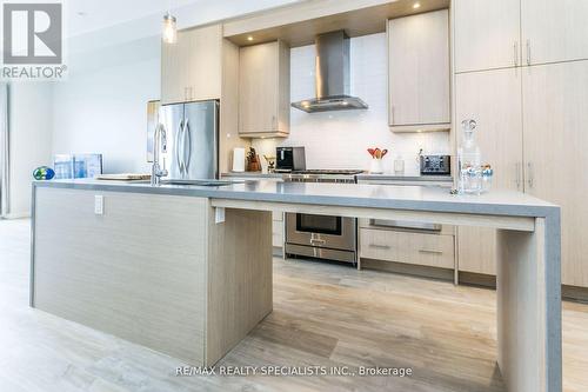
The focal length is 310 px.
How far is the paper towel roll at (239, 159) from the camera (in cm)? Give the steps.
Endpoints: (239, 147), (238, 172)
Actual size ≈ 31.8 cm
Apparent size = √((239 - 238)² + (172 - 147)²) = 25 px
Distance = focal length · actual size / apparent size = 310 · 31.8 / 25 = 394.3 cm
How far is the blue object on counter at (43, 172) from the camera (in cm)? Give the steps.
Endpoints: (32, 173), (55, 173)
Actual size ≈ 32.1 cm
Apparent size = 55 - 32 = 23 px
Distance = focal length · actual size / apparent size = 310 · 32.1 / 23 = 432.7 cm
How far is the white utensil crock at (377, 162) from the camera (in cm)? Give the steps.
Endpoints: (377, 147), (377, 173)
Actual size ≈ 30.7 cm
Apparent size = 173 - 147 = 26 px
Distance = focal length · actual size / apparent size = 310 · 30.7 / 26 = 366.0 cm
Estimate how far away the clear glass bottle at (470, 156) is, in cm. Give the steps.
Endpoints: (470, 119), (470, 193)
Actual size ≈ 32.2 cm
Apparent size = 193 - 119 = 74 px
Distance = focal length · actual size / apparent size = 310 · 32.2 / 74 = 134.9 cm
